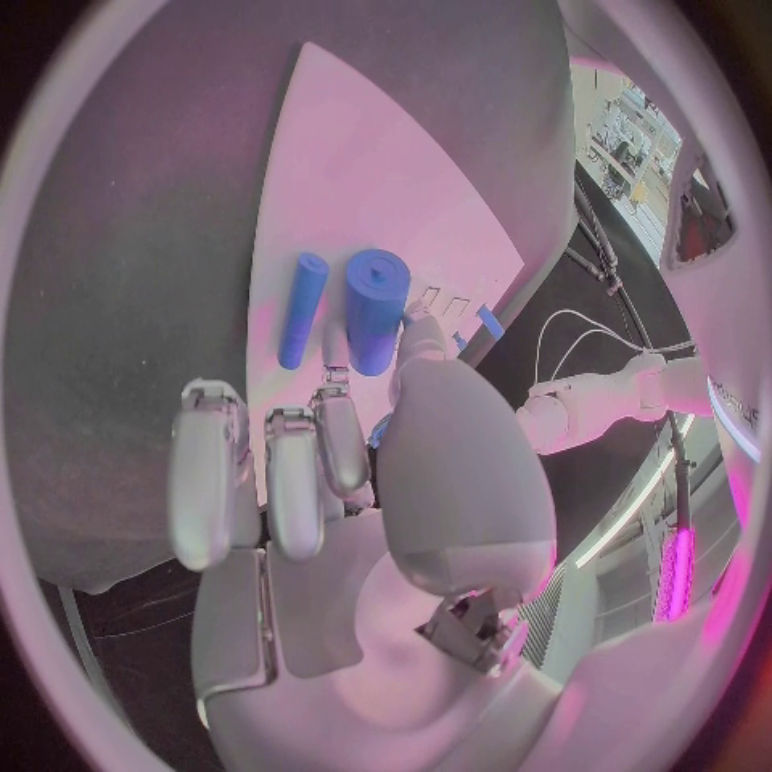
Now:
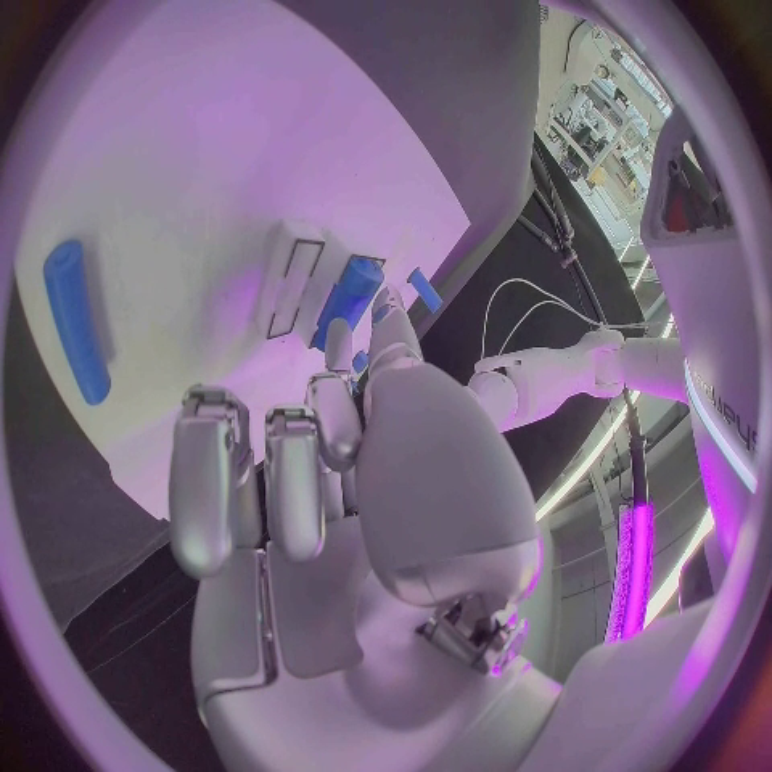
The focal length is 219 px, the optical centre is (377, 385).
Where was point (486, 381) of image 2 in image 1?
[539, 404]
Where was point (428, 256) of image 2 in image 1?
[491, 293]
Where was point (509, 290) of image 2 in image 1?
[559, 321]
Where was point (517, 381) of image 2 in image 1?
[567, 405]
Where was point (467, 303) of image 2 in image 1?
[519, 334]
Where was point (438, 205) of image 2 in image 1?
[501, 254]
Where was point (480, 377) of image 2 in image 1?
[533, 400]
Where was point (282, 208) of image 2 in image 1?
[417, 262]
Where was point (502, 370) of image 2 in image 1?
[554, 394]
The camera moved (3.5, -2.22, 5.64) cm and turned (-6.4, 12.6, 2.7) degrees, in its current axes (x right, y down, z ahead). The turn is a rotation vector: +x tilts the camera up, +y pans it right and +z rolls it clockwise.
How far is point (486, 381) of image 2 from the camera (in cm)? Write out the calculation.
Match in image 1: (539, 404)
Lens distortion: too large to triangulate
Depth ≈ 32.5 cm
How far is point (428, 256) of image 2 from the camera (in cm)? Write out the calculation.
Match in image 1: (491, 293)
Lens distortion: too large to triangulate
Depth ≈ 24.4 cm
